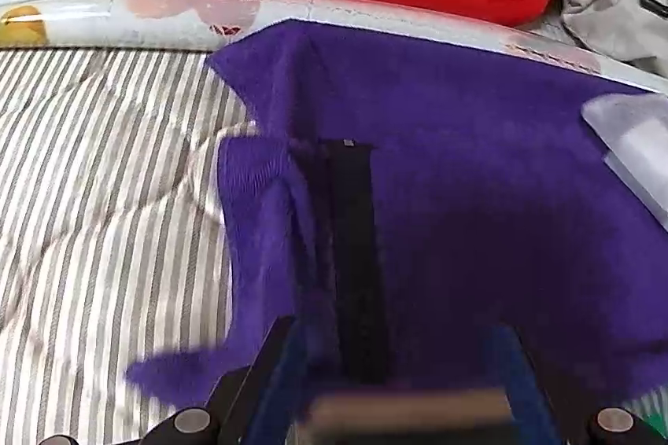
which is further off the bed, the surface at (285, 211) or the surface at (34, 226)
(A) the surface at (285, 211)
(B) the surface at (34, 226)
A
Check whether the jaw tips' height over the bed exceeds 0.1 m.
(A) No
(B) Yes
A
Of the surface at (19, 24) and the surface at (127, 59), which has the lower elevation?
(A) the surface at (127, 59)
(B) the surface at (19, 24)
A
